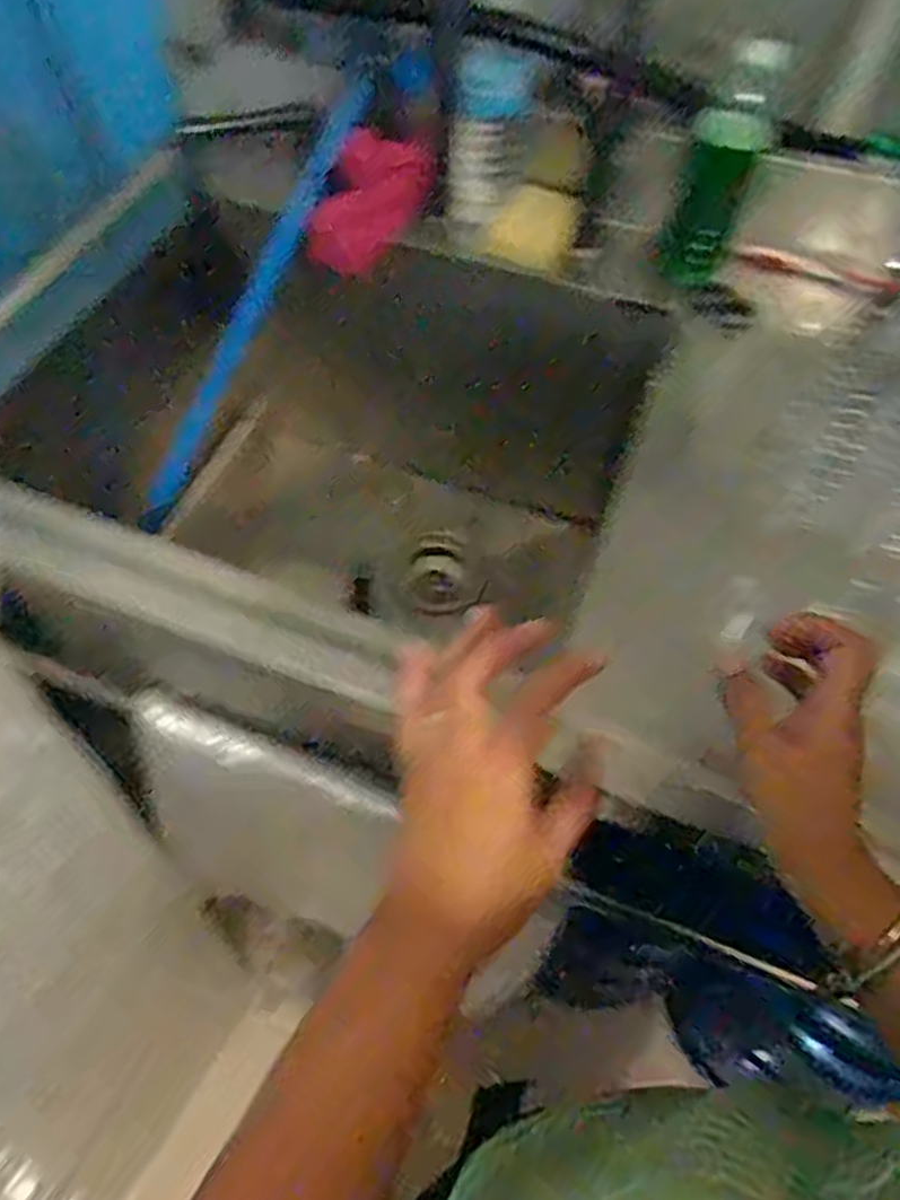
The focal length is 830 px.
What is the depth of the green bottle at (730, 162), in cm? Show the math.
Opposite edges: (766, 36), (682, 289)
Real size ~ 23.3 cm
Size in the image = sqrt((766 - 682)**2 + (289 - 36)**2) = 267 px
Depth = focal length * real size / size in the image = 830 * 23.3 / 267 = 72.4 cm
